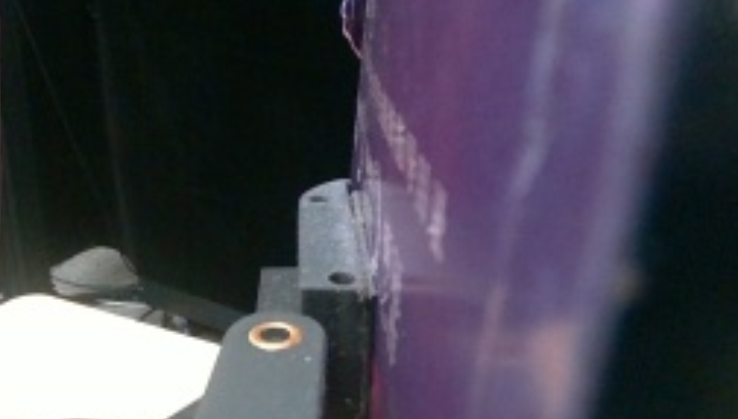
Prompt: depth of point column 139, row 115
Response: about 139.8 centimetres

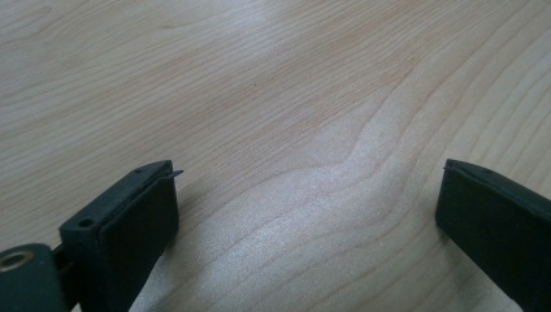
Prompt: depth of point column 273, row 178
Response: about 10.3 centimetres

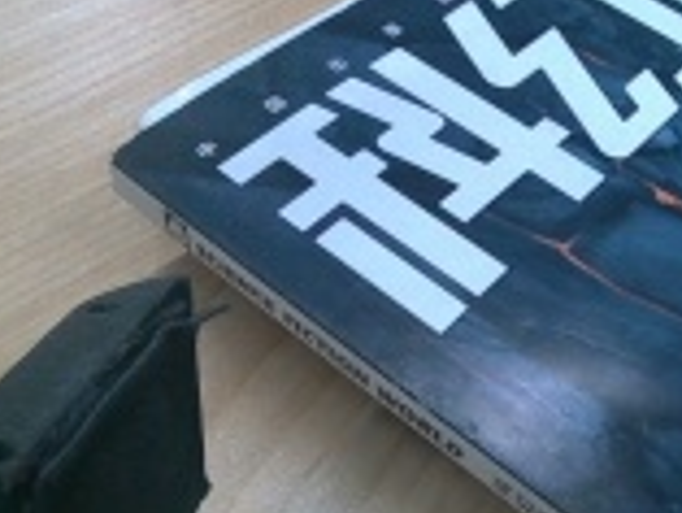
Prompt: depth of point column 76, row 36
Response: about 18.7 centimetres

